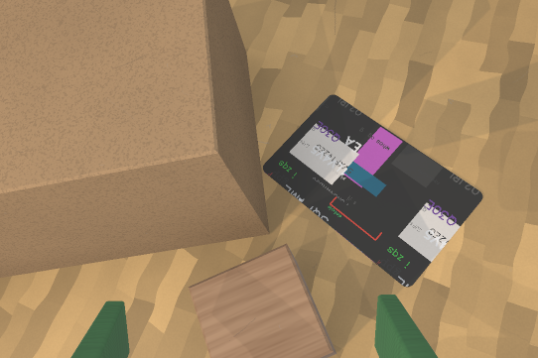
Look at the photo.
Measure how far the card is from the gripper's fingertips. Give it in inches. Leave out the unit.
=> 4.2
What's the move from fingertips to the box @ x=93, y=105, per gripper axis (inches)?
=> left by 1.9 / up by 2.1 / forward by 1.4
Is the robot's tool lined up with the block @ x=259, y=322, allowing 1.5 inches of error?
=> Yes
is pixel x=484, y=57 more right than the gripper fingers
=> Yes
What's the approach distance from the fingertips to the block @ x=259, y=322 (inches)? Leave out the unit.
=> 1.2
